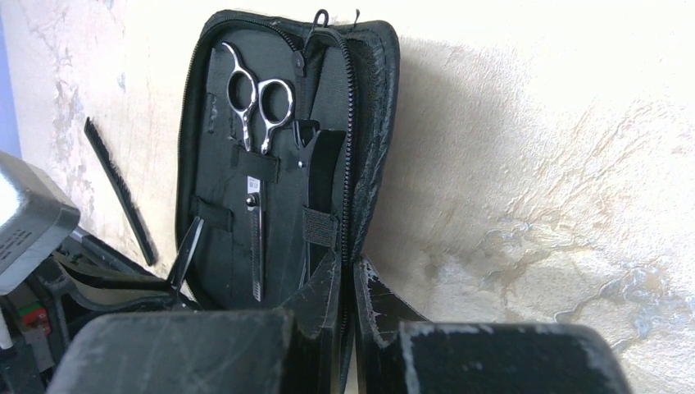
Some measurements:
* **the black comb axial distance ahead of gripper:** 177mm
* **claw tip to the black case seen at (211, 162) distance:** 148mm
* **the black comb lateral side relative to the gripper:** Left
